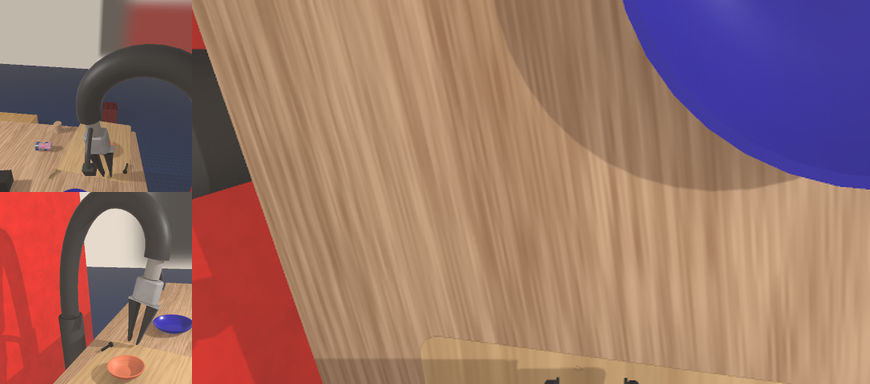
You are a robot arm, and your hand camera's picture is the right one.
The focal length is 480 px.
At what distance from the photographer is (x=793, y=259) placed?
0.132 meters

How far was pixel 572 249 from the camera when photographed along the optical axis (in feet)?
0.513

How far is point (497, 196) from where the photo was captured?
161mm

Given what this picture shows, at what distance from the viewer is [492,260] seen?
0.554 ft

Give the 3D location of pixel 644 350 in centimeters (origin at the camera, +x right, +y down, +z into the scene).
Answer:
(3.9, 5.4, 15.8)

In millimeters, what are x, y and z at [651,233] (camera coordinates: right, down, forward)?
(38, 13, 145)

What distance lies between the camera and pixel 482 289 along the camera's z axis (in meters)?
0.174

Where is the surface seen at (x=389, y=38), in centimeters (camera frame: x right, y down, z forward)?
(-4.4, -4.8, 15.8)

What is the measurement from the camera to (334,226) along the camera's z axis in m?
0.189

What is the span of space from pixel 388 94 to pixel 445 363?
0.104m

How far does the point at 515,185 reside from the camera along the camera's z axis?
0.157 m

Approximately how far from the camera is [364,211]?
0.182 m

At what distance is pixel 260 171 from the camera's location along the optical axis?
0.194 m
